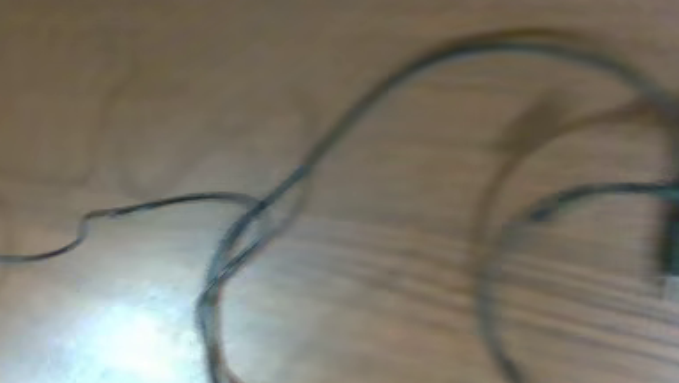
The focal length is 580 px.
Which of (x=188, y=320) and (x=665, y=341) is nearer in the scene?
(x=665, y=341)

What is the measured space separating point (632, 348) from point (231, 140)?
23.2 centimetres

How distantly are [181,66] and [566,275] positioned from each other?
24.0 centimetres

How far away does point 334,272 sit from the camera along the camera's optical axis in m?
0.332

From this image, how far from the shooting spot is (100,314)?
1.363 feet

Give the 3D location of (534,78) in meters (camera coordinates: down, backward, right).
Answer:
(-0.051, -0.273, 0.087)

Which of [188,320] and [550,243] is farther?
[188,320]

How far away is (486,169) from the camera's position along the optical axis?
0.948ft

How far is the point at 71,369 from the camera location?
0.442 meters

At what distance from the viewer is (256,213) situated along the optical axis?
1.128ft

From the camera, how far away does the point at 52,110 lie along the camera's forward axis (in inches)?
15.35

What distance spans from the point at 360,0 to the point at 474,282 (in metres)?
0.154

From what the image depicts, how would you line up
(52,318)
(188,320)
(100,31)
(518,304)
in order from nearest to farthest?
(518,304), (100,31), (188,320), (52,318)

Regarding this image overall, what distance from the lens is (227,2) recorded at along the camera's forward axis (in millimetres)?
321

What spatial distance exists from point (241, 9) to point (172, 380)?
26.0 cm

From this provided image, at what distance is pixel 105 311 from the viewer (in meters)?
0.412

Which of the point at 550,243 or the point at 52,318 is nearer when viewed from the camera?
the point at 550,243

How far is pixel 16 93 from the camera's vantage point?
0.400 metres

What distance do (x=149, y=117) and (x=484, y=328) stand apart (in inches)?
9.24

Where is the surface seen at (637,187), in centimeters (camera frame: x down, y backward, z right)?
(-0.2, -26.7, 12.9)

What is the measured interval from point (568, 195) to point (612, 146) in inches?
1.12

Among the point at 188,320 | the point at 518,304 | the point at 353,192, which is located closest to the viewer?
the point at 518,304

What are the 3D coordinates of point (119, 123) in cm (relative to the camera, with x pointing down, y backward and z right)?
(-4.6, -36.9, -14.6)
